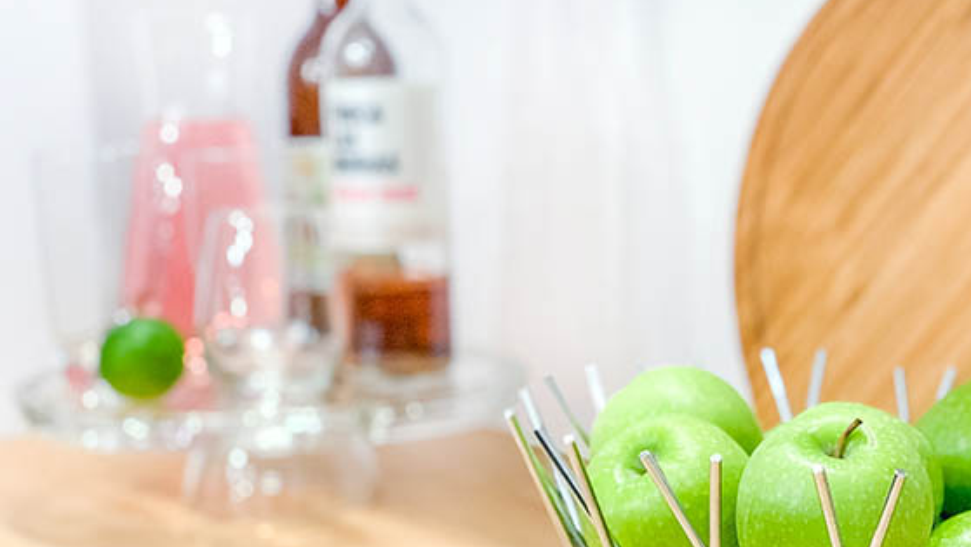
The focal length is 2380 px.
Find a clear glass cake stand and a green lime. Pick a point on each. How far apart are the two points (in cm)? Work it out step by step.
Clear glass cake stand: pixel (274, 431), depth ≈ 141.0 cm
Green lime: pixel (141, 357), depth ≈ 136.2 cm
Gap in the image plane ≈ 8.1 cm
Depth gap = 141.0 - 136.2 = 4.8 cm
Total distance = sqrt(gap in the image plane^2 + depth gap^2) = sqrt(8.1^2 + 4.8^2) = 9.4 cm
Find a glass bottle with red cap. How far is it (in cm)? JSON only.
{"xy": [387, 155], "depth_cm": 138.0}
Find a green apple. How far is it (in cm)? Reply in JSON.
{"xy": [855, 499], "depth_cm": 94.2}
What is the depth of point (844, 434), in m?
0.949
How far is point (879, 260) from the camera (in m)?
1.259
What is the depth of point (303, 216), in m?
1.430
